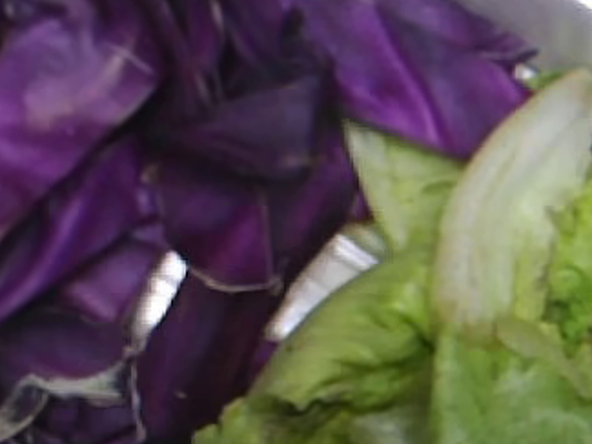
<question>Estimate the camera's range to the surface at (68,51). Answer in centimetres.</question>
<answer>13.5 centimetres</answer>
<question>what depth is the surface at (42,273) at
Answer in centimetres.</question>
<answer>14.7 centimetres</answer>
<question>What's the camera's distance to the surface at (66,308), in centimetres?</question>
<answer>15.2 centimetres</answer>
